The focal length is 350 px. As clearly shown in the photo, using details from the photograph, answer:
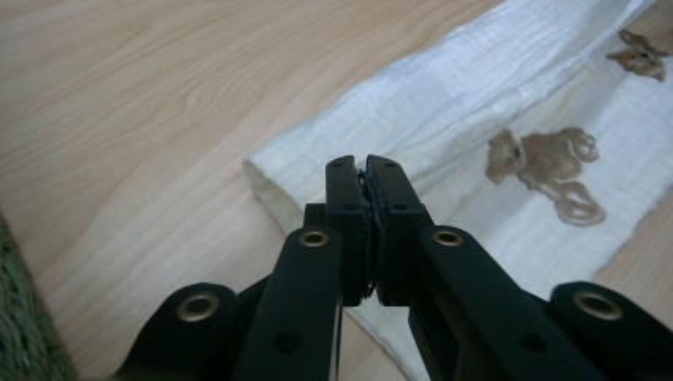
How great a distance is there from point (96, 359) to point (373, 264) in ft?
0.418

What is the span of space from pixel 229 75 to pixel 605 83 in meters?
0.252

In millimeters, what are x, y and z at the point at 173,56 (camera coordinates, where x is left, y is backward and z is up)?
(105, -221, 87)

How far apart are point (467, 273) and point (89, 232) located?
0.174 metres

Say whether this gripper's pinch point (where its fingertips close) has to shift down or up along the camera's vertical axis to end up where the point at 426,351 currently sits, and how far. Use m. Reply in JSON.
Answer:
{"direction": "down", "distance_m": 0.032}

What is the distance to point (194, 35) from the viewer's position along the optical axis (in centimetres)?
23.1

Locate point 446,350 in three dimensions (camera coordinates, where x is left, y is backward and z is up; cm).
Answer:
(-2.1, -6.6, -3.1)

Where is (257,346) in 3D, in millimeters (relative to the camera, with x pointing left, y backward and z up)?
(11, -50, -23)

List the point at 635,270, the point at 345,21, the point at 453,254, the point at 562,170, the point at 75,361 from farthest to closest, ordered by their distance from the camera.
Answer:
the point at 345,21
the point at 562,170
the point at 635,270
the point at 75,361
the point at 453,254

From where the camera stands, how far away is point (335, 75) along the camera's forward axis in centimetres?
22.2

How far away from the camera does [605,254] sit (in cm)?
17.5

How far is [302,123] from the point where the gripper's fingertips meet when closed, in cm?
9.8

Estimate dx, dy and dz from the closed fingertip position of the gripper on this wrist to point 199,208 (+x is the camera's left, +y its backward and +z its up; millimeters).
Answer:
(79, -61, -7)

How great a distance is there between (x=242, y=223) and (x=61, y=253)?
8.3 cm

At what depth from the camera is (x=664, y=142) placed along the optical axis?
0.214 m

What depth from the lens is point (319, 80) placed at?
0.719 feet

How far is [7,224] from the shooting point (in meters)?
0.162

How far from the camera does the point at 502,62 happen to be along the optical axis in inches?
8.72

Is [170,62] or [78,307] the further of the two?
[170,62]

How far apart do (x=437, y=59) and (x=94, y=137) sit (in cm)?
20.4

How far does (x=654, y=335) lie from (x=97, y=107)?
9.75 inches

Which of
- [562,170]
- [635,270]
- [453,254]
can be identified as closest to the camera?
[453,254]

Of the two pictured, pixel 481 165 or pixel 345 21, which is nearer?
pixel 481 165

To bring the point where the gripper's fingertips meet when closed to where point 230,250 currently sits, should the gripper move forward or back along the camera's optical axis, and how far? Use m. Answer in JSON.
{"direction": "forward", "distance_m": 0.052}

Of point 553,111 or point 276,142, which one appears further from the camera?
point 553,111

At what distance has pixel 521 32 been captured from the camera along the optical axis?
0.780ft

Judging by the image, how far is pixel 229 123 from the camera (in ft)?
0.653
